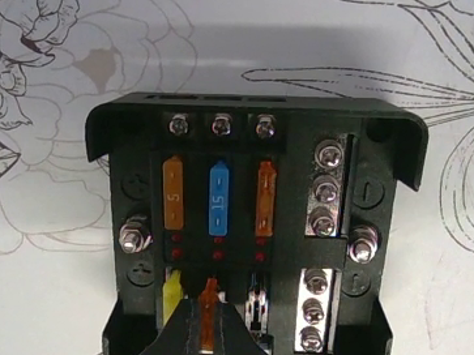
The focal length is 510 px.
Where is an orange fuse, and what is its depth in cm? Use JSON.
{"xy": [267, 197], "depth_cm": 14.2}
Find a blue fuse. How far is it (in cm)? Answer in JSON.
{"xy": [217, 200], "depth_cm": 14.1}
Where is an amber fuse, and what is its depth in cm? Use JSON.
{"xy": [174, 193], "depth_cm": 14.3}
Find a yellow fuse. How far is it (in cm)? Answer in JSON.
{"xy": [171, 293], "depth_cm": 15.3}
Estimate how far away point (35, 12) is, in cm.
15.4
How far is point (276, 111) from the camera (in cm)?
13.2
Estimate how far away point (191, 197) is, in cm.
14.5
